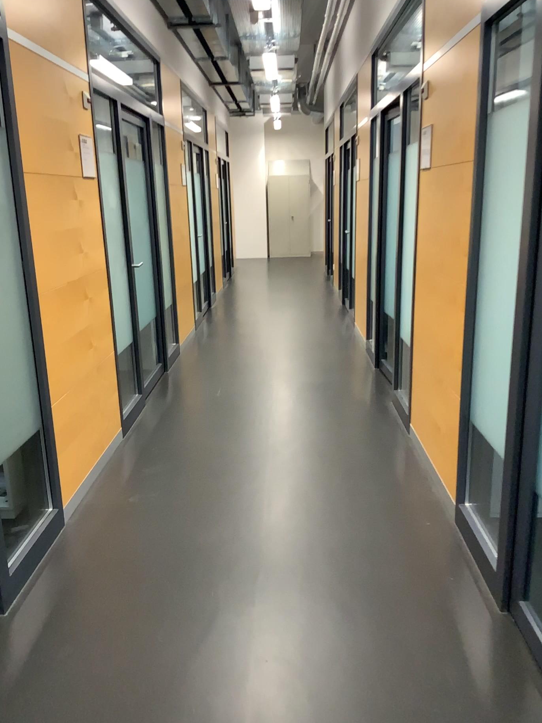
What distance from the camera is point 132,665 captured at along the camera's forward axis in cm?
204

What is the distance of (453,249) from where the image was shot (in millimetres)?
2808

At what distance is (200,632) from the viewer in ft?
7.16

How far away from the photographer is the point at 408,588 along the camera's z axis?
240 centimetres

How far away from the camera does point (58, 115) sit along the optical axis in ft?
9.38

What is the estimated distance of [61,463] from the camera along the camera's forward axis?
9.50 feet

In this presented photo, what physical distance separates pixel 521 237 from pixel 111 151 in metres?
2.69

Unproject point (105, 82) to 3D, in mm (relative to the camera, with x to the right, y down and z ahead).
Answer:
(-949, -1600, 3596)

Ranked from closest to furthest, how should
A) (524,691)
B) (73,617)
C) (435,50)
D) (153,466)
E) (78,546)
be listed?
1. (524,691)
2. (73,617)
3. (78,546)
4. (435,50)
5. (153,466)

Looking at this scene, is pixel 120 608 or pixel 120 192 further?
pixel 120 192

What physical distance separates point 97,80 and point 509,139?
238 centimetres

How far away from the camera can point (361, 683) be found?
1.95 meters

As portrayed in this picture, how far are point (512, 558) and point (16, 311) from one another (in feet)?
6.73

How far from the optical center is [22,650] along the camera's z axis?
6.92ft

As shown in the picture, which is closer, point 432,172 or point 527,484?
point 527,484

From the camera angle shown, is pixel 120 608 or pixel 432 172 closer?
pixel 120 608

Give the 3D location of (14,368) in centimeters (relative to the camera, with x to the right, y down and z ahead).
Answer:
(-101, 3, 247)

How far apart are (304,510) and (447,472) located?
0.71 meters

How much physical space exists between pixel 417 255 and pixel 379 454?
1152 mm

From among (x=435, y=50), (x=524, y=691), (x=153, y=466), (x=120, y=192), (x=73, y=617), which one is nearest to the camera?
(x=524, y=691)

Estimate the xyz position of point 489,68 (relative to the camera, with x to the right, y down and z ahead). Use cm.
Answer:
(78, -105, 224)

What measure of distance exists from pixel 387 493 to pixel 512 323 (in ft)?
4.67

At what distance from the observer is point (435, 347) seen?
3253 mm
